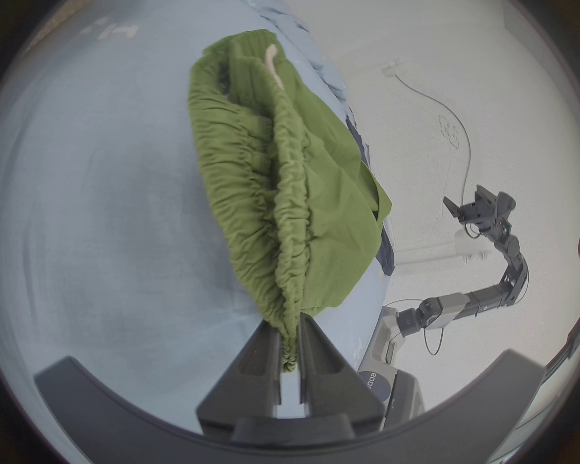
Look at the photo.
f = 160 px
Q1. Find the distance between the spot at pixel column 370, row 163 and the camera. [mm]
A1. Somewhere near 878 millimetres.

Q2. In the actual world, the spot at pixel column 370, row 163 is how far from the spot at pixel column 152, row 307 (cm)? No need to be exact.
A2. Approximately 110 centimetres.

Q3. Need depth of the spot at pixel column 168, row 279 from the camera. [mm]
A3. 60 millimetres, roughly.

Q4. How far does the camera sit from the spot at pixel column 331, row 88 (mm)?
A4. About 570 millimetres.

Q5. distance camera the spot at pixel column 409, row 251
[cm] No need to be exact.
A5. 76 centimetres, roughly.

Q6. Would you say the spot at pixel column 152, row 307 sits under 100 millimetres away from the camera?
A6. Yep

